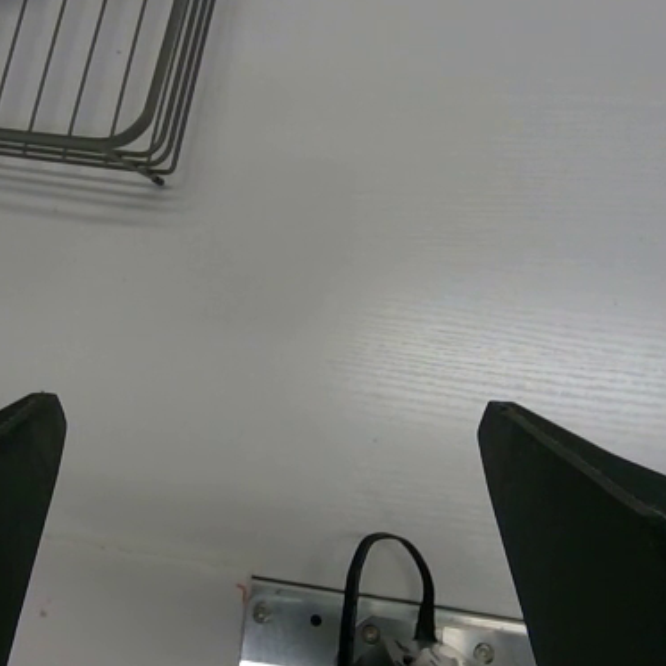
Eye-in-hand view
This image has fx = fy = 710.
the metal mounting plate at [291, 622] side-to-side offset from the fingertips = 1.0 cm right
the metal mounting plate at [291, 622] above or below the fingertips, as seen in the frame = below
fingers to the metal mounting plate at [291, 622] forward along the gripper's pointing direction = 4.3 cm
